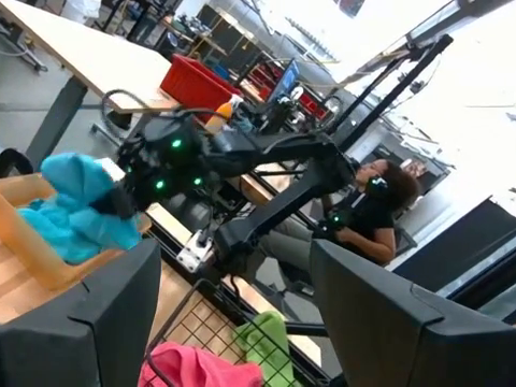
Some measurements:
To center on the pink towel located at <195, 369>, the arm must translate left.
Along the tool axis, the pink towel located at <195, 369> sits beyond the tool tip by 27.0 centimetres.
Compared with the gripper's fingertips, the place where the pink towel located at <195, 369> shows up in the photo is lower.
